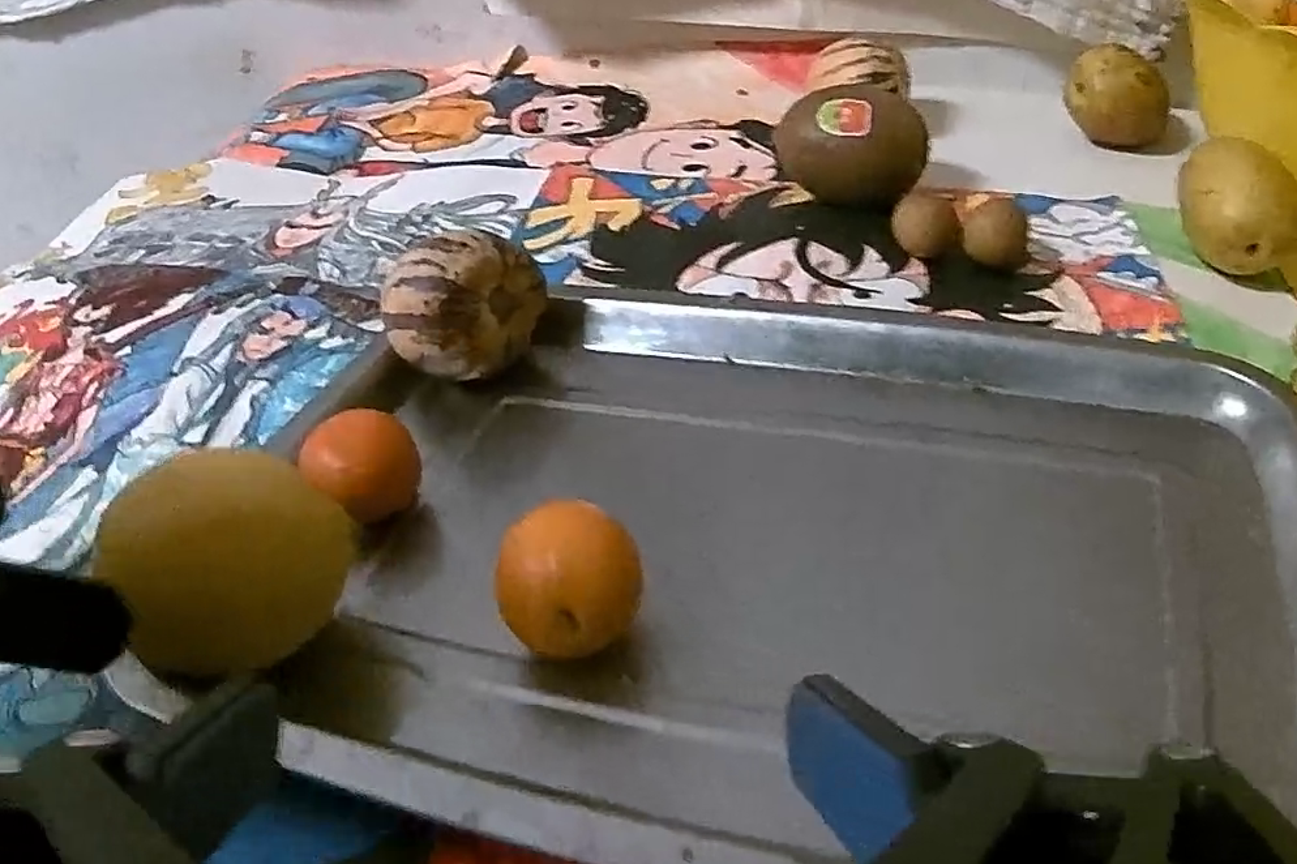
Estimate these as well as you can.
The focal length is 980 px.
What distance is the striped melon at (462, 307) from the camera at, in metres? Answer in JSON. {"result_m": 0.299}
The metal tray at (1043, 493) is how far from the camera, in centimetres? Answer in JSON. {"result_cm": 23.7}
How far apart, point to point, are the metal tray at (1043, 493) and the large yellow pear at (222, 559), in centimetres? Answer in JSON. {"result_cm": 20.8}
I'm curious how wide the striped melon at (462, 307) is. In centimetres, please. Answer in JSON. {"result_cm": 5.4}
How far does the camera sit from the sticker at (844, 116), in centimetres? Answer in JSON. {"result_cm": 36.3}
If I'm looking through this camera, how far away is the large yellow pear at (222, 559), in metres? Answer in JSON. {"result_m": 0.205}
